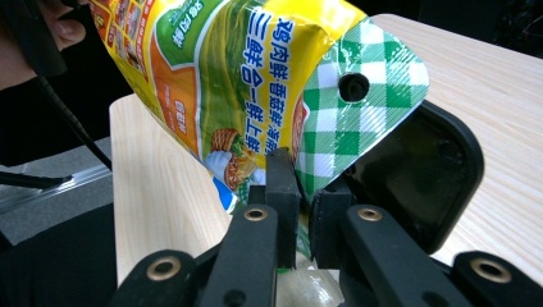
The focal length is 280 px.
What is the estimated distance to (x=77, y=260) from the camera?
0.339 m

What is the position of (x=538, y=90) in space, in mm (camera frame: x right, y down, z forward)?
(338, -80, 350)

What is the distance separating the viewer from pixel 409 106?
0.225 ft

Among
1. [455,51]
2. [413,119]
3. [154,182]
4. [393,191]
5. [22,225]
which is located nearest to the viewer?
[413,119]

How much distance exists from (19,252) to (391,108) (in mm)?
475

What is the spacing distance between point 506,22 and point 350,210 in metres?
1.723

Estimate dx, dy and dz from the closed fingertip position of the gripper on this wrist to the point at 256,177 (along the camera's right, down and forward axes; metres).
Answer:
(-0.016, 0.006, 0.029)

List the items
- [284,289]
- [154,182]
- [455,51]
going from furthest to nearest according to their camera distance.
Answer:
[455,51] > [154,182] > [284,289]

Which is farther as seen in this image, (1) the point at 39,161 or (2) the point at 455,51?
(1) the point at 39,161

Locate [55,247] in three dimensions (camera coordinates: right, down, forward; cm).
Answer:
(-27.8, 12.2, 35.6)

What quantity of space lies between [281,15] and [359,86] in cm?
3.2

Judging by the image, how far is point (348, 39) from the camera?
72 mm

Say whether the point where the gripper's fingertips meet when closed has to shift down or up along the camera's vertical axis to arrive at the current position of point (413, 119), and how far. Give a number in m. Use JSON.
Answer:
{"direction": "up", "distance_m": 0.018}

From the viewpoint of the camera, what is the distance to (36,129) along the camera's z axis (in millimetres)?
1130

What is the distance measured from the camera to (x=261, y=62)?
0.093 m

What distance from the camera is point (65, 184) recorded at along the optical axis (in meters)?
1.238

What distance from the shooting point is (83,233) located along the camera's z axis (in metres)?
0.371

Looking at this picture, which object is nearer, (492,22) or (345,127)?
(345,127)

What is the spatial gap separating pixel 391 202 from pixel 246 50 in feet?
0.270

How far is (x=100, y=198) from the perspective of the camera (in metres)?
1.157

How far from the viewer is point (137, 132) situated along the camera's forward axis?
0.397 metres

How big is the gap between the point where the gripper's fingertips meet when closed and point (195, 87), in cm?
7.1

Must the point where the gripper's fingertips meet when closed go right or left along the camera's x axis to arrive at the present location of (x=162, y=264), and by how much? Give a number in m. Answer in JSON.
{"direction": "left", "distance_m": 0.032}

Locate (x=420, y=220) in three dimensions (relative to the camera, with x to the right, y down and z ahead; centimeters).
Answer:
(5.9, 2.7, 11.0)

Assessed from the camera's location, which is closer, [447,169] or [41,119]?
[447,169]

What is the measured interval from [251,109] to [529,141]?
0.331 meters

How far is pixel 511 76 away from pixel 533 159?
0.553 feet
